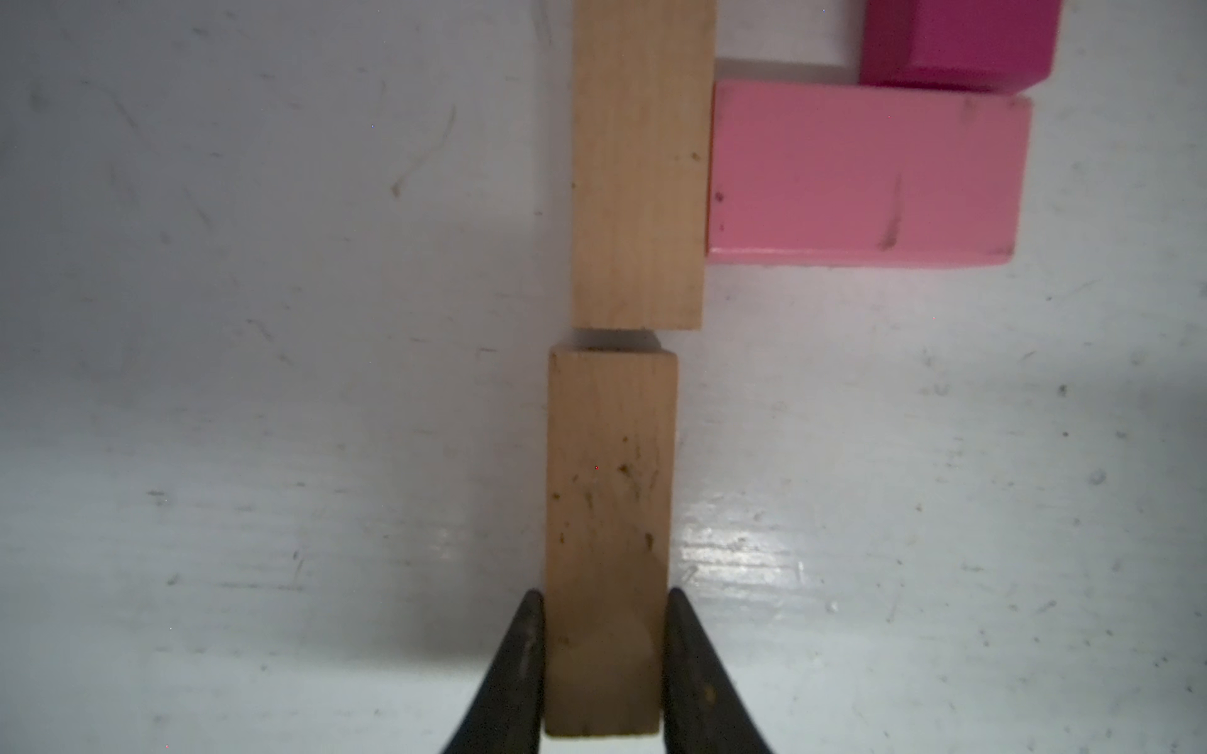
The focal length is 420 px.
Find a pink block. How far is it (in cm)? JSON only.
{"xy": [861, 176], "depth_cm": 7.7}
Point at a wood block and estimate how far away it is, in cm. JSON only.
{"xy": [643, 43], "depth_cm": 7.2}
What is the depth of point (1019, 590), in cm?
10.6
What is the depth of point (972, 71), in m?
0.076
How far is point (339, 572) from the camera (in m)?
0.095
